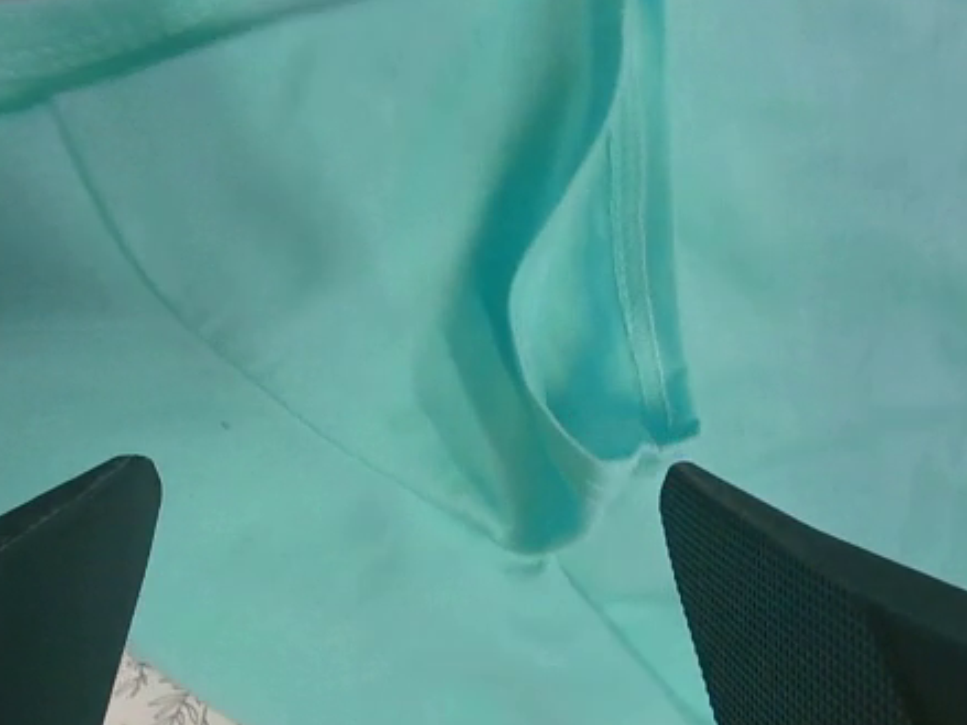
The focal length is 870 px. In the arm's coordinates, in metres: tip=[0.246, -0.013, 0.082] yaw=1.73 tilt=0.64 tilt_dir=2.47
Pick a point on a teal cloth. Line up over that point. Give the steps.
Teal cloth: at (503, 161)
Going straight down, the gripper lands at: (264, 333)
Error right in the image ~ 0.062 m
Error up in the image ~ 0.035 m
Image right, in the arm's axes = (cos(yaw), sin(yaw)) = (cos(1.73), sin(1.73)) = (-0.159, 0.987)
Image up, in the arm's axes = (-sin(yaw), cos(yaw)) = (-0.987, -0.159)
Move = error right * image right + error up * image up = 0.062 * (-0.159, 0.987) + 0.035 * (-0.987, -0.159) = (-0.044, 0.056) m
Goal = tip + move = (0.246, -0.013) + (-0.044, 0.056) = (0.202, 0.043) m
Distance to move = sqrt((-0.044)**2 + 0.056**2) = 0.071 m
Lined up before the move (within 0.02 m)? 0.071 >= 0.02, so no
